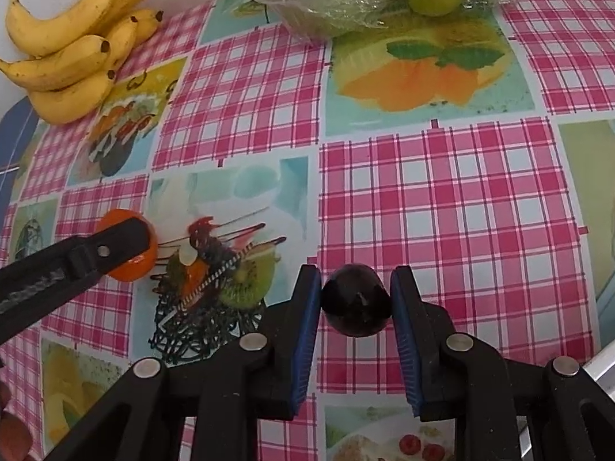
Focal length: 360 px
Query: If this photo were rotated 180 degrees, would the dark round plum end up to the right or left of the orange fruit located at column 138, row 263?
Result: left
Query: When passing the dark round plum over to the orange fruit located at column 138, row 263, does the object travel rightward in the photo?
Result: no
